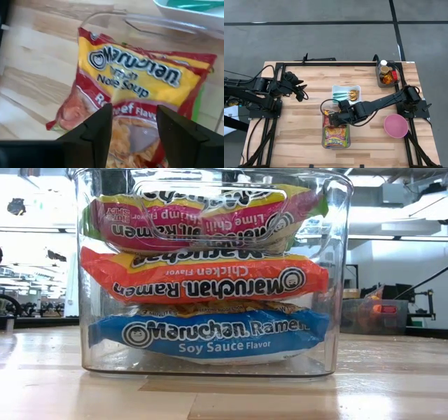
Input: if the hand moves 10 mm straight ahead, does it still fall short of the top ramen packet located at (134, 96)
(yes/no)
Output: Yes
